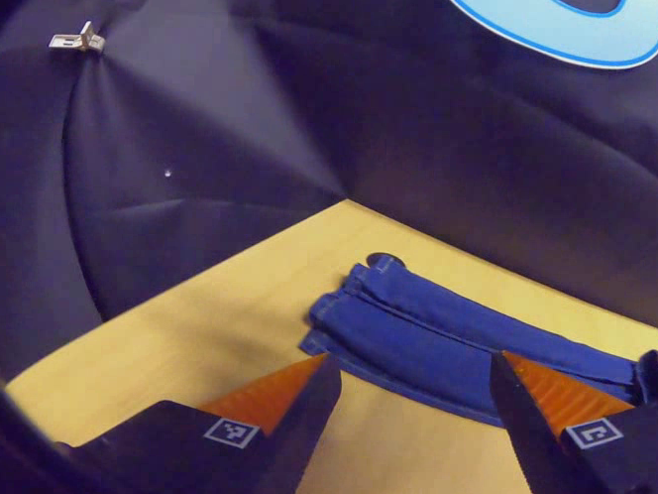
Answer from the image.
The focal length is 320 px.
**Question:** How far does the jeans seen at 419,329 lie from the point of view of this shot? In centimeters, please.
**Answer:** 29.0 centimeters

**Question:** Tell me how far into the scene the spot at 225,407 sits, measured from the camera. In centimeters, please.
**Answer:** 10.5 centimeters

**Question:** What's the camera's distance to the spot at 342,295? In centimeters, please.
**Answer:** 31.1 centimeters

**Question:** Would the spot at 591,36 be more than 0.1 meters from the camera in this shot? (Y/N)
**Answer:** Y

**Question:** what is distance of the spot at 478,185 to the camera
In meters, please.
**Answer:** 0.337 meters

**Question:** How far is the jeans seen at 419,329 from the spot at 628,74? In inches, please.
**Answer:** 14.9 inches

